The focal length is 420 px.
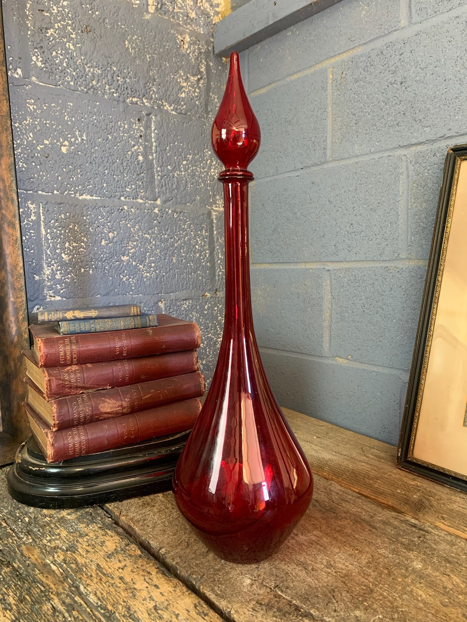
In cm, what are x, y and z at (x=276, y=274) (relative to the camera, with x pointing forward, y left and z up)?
(98, -10, 8)

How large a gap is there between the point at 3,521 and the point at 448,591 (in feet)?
1.70

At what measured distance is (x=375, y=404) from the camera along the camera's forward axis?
817 millimetres

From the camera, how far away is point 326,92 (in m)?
0.83

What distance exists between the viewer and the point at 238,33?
3.10ft

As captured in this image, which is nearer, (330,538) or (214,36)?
(330,538)

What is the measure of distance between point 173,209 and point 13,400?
51 centimetres

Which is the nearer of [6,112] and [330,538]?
[330,538]

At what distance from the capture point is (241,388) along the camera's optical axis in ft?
1.42

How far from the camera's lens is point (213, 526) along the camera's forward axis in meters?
0.41

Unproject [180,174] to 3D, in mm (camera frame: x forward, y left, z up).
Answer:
(972, 122, 314)

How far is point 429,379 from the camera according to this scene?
0.63 metres

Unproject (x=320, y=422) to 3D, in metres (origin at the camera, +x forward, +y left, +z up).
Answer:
(0.89, -0.18, -0.23)

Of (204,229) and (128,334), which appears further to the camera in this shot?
(204,229)

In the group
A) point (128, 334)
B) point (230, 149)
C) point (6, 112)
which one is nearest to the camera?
point (230, 149)

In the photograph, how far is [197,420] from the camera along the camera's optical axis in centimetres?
46

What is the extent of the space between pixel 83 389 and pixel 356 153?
25.1 inches

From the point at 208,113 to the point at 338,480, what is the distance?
2.78 ft

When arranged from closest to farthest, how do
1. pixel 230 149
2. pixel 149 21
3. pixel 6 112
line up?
1. pixel 230 149
2. pixel 6 112
3. pixel 149 21

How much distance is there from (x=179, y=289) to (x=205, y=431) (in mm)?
591

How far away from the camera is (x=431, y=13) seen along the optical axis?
0.67 metres

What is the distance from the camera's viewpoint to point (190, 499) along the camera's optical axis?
0.42m

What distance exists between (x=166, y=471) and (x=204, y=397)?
0.41 meters
